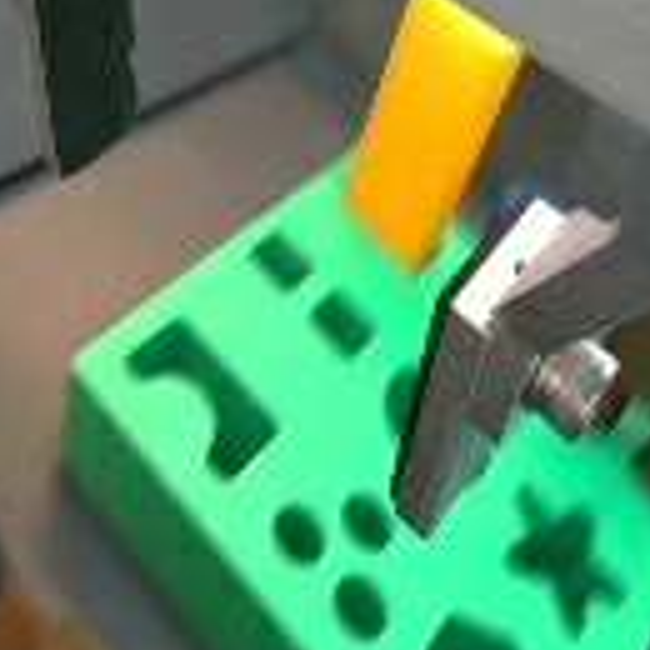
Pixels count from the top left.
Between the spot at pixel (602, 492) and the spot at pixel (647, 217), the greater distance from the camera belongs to the spot at pixel (602, 492).
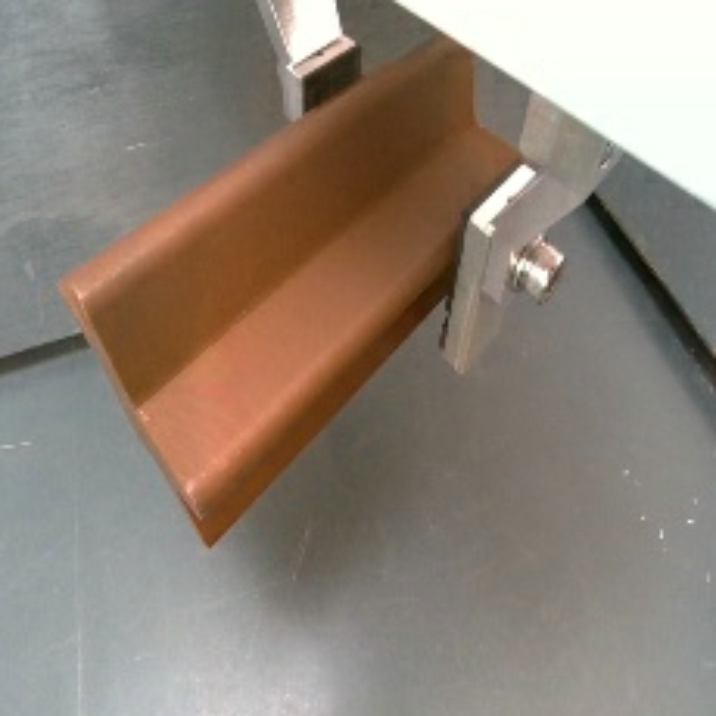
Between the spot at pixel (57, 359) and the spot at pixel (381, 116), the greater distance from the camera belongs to the spot at pixel (57, 359).
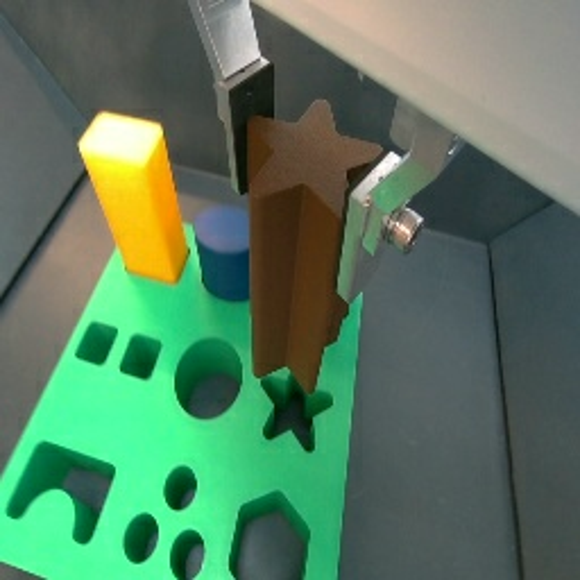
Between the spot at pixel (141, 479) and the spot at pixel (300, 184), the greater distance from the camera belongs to the spot at pixel (141, 479).
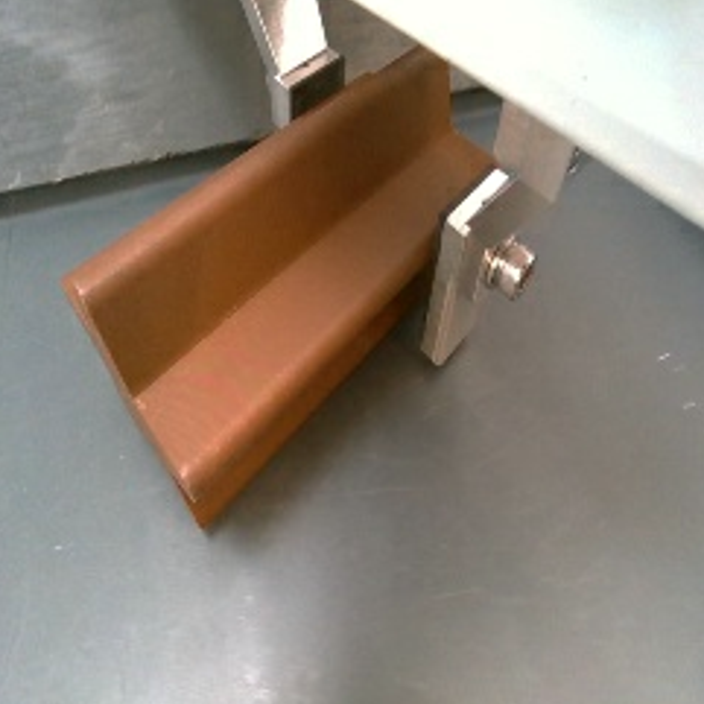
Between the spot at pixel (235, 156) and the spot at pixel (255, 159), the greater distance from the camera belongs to the spot at pixel (235, 156).
